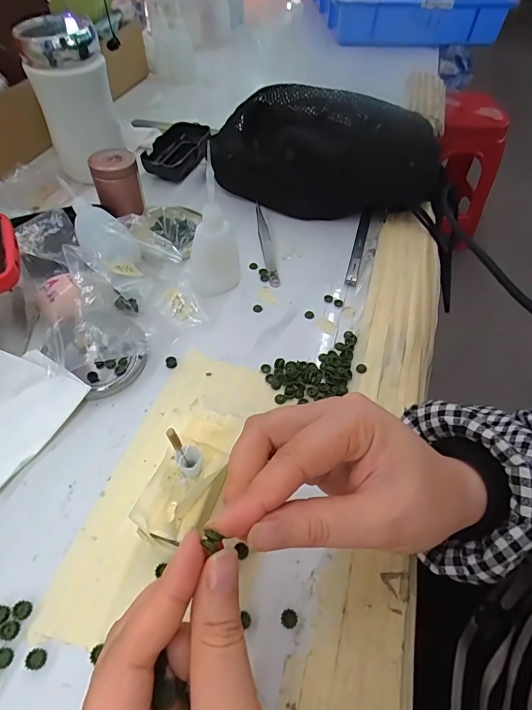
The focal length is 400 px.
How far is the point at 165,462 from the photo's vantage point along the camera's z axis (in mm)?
236

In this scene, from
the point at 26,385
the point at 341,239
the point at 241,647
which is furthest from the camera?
the point at 341,239

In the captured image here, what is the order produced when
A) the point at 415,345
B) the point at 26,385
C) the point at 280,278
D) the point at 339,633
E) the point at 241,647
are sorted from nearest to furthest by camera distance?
the point at 241,647 < the point at 339,633 < the point at 26,385 < the point at 415,345 < the point at 280,278

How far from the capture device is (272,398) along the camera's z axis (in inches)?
11.98

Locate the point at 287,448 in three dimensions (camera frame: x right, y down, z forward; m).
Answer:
(0.009, 0.040, 0.171)

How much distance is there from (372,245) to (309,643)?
352 millimetres

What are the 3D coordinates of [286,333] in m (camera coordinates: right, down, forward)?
(0.018, -0.019, 0.347)

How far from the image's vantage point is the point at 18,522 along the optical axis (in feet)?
0.797

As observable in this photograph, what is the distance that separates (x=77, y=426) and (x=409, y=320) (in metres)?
0.279

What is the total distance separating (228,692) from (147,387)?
210 millimetres

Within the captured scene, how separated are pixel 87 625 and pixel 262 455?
0.139 meters

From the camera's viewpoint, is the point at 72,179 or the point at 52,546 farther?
the point at 72,179

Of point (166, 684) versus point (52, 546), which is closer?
point (166, 684)

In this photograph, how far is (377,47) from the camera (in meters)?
0.863

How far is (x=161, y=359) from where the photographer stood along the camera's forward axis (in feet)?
1.043

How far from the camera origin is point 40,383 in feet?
0.923

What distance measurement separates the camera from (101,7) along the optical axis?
0.522 m

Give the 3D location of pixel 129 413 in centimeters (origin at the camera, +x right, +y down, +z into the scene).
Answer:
(-10.0, 4.2, 29.2)

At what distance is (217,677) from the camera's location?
0.132 m

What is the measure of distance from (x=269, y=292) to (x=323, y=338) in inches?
2.80

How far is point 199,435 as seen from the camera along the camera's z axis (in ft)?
0.812

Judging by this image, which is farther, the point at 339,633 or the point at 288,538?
the point at 339,633

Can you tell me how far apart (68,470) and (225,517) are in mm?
157
